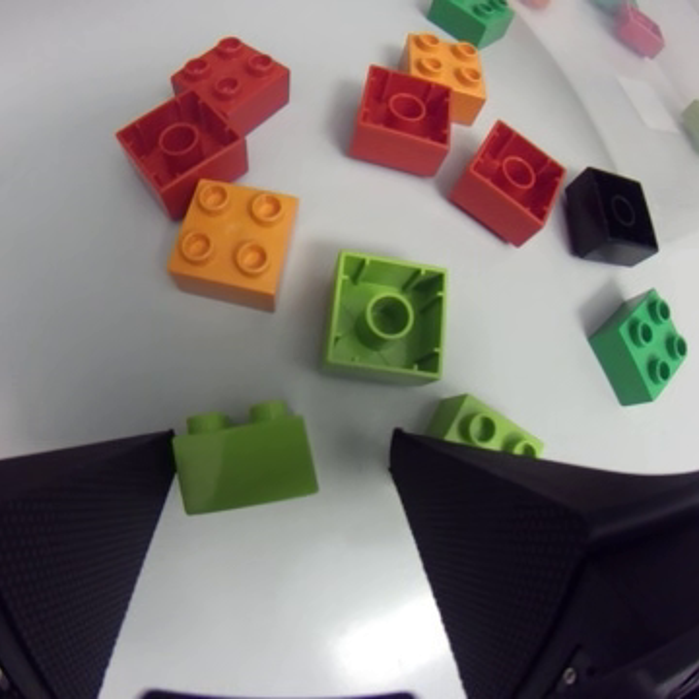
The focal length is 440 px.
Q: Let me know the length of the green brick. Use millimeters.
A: Around 31 millimeters.
